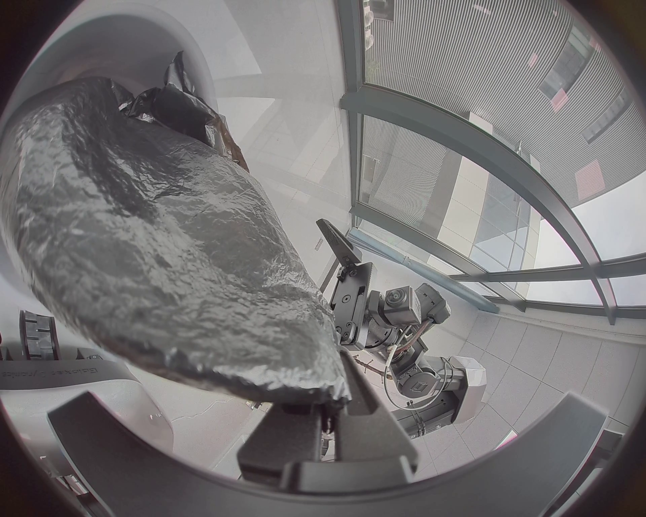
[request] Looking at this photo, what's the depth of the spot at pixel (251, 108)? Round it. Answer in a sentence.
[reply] That's 13 in.
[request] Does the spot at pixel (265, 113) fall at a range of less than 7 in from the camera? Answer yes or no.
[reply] No
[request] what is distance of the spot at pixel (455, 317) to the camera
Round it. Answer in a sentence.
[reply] The spot at pixel (455, 317) sits about 99 in away.
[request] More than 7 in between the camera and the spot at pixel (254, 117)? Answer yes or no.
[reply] Yes
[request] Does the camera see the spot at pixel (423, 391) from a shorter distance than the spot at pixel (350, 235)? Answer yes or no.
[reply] Yes
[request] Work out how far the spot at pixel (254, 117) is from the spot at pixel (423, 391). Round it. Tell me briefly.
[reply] Roughly 26 in.
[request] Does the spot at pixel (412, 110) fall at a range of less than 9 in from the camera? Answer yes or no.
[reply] No
